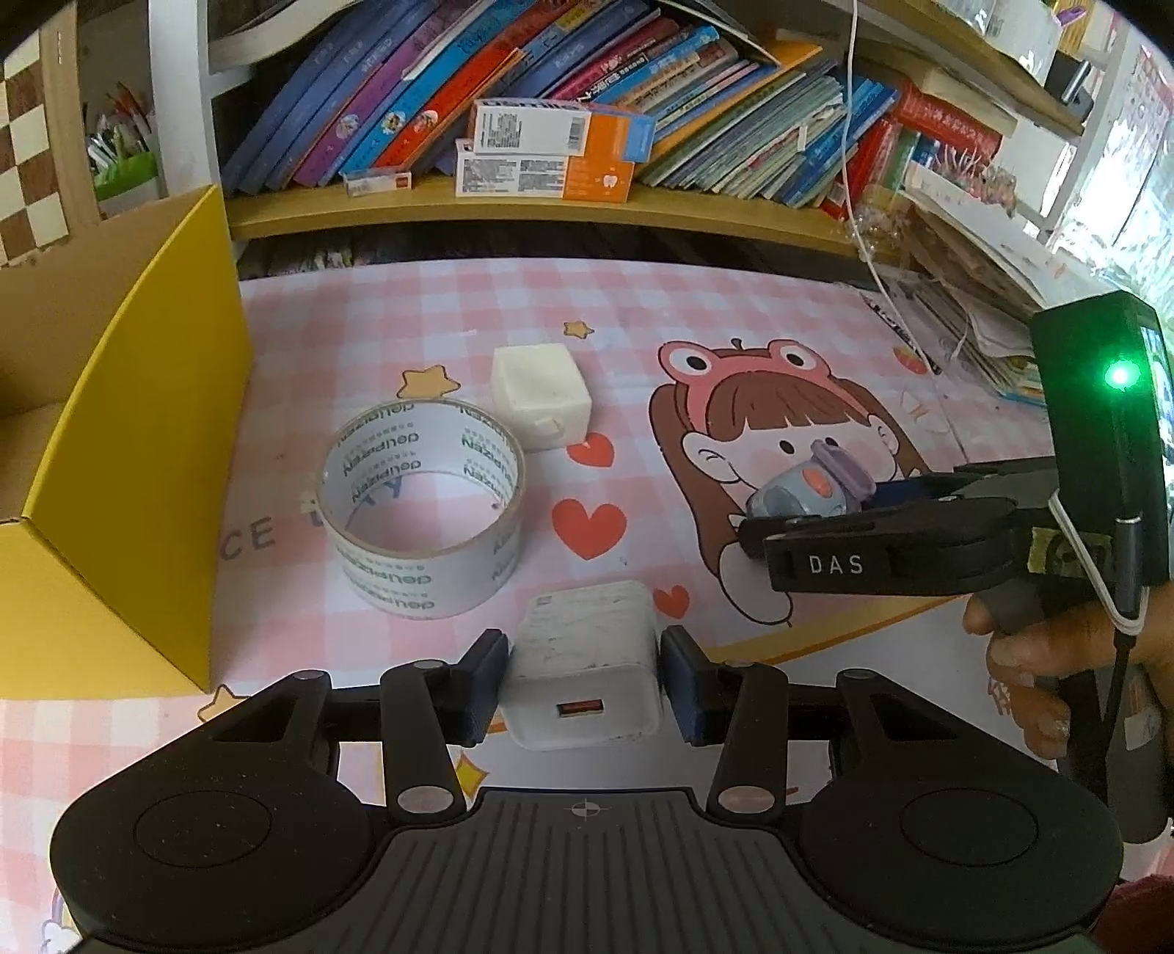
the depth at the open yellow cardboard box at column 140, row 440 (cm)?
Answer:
About 13.8cm
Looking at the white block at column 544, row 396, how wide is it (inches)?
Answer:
About 1.9in
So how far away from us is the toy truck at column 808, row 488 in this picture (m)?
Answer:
About 0.228m
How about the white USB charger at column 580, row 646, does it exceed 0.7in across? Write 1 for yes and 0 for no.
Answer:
1
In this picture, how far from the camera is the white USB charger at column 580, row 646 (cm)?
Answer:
About 13.1cm
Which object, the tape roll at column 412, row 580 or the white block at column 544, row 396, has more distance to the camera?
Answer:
The white block
